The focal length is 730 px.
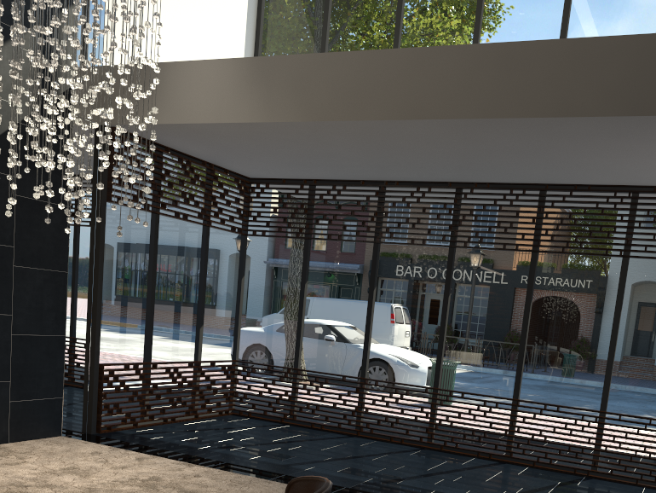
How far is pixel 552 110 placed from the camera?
5236 millimetres

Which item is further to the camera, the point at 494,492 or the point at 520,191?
the point at 520,191

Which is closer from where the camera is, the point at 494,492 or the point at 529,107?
the point at 529,107

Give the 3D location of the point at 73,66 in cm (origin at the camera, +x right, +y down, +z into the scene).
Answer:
(-151, -103, 485)

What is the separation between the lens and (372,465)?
21.4 feet

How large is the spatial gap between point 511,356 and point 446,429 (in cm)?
104

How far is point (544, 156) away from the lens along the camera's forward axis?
634 cm

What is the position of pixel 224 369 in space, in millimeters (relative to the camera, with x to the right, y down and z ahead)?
(-1228, 1431, 8649)

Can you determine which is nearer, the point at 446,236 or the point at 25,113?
the point at 25,113

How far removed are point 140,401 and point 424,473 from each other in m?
2.98

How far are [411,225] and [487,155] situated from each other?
1719 mm

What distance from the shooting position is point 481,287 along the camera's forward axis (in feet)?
25.1

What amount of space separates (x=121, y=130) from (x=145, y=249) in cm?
268

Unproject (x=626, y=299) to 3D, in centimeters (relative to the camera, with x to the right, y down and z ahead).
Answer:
(285, 49, 699)

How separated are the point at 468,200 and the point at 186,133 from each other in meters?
2.85

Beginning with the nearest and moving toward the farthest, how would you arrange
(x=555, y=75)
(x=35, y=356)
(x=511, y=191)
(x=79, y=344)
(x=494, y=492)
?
(x=555, y=75) → (x=494, y=492) → (x=35, y=356) → (x=79, y=344) → (x=511, y=191)

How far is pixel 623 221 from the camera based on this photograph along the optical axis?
7039 mm

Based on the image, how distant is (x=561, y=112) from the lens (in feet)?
17.1

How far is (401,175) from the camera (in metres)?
7.84

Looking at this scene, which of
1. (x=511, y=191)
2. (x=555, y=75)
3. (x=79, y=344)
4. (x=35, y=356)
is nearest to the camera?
(x=555, y=75)

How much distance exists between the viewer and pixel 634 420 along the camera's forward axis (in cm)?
678

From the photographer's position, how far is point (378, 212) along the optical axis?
27.1 ft

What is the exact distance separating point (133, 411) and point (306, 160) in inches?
119
